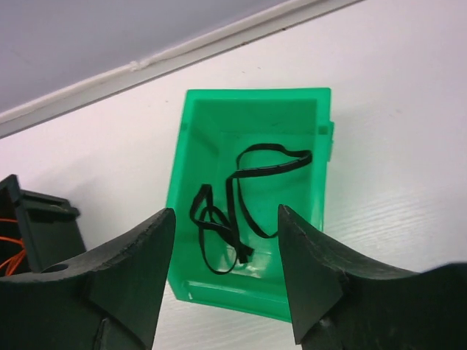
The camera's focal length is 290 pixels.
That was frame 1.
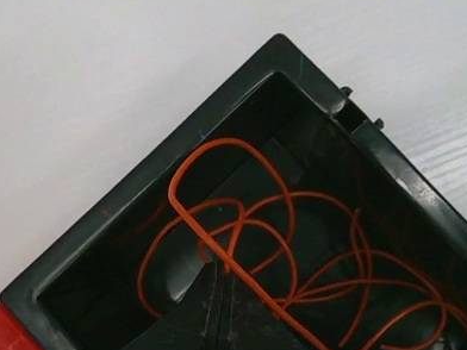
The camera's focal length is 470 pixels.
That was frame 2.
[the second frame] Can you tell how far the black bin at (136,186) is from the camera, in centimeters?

14.3 centimetres

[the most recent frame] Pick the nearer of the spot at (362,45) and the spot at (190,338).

the spot at (190,338)

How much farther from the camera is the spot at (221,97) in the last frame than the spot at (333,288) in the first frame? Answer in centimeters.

8.0 centimetres

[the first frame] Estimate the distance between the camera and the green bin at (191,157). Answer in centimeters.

25.4 centimetres

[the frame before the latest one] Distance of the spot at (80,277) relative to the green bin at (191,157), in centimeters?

19.5 centimetres

